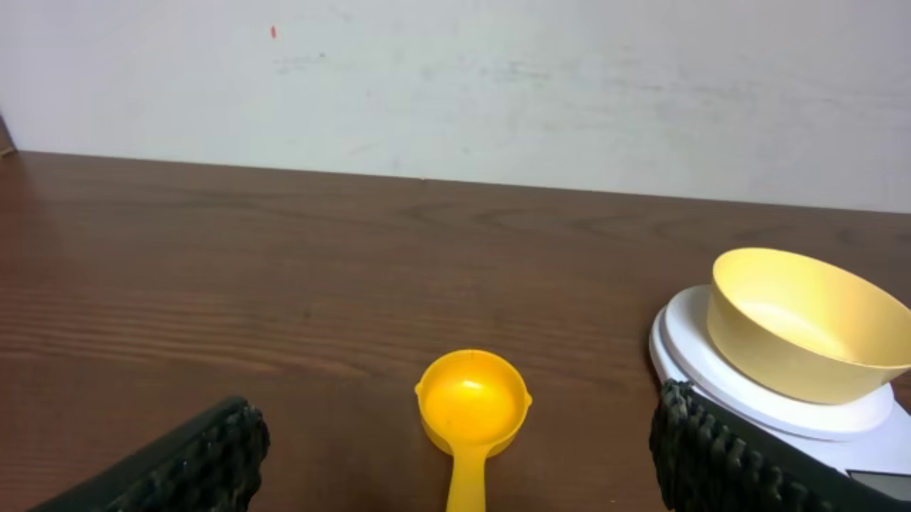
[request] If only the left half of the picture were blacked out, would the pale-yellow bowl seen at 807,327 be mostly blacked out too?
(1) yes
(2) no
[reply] (2)
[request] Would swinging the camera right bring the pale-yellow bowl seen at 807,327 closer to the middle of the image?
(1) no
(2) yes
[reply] (2)
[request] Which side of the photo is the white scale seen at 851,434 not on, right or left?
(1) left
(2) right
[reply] (1)
